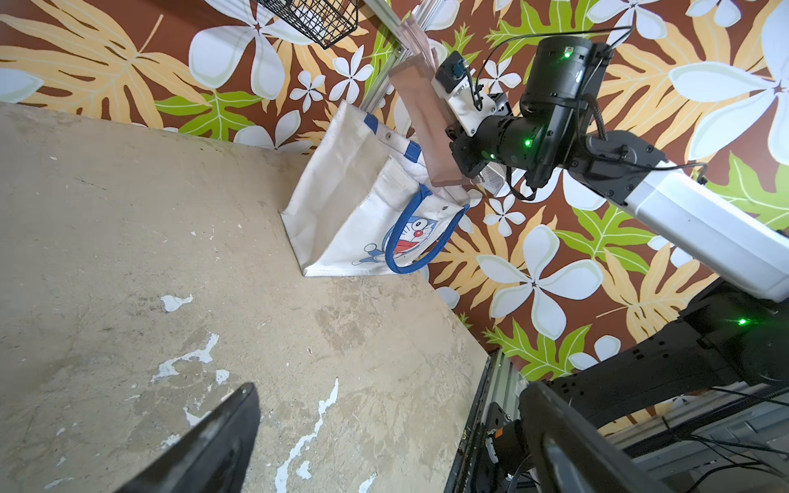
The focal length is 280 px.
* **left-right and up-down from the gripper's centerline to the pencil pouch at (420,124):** 0.045 meters to the right; 0.047 meters up.
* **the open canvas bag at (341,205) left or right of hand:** Left.
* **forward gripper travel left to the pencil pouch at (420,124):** 0.422 meters.
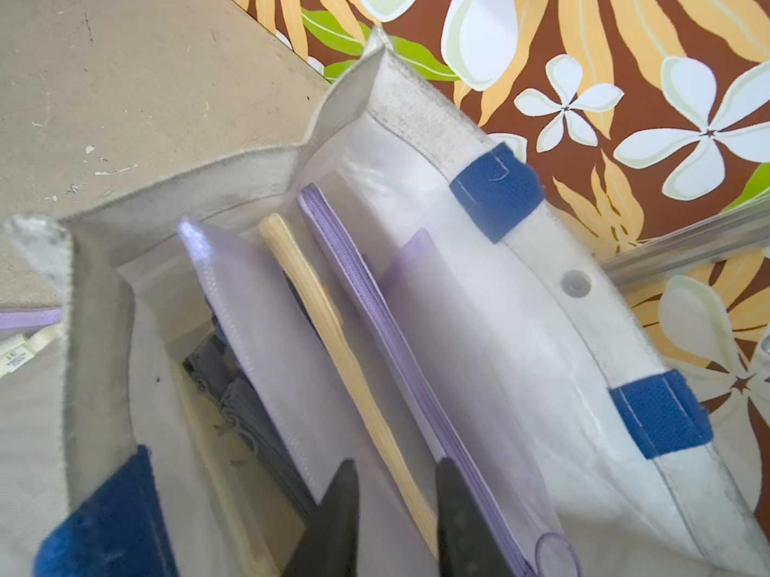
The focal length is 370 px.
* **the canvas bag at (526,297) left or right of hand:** Right.
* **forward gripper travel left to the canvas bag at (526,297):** 0.122 meters.
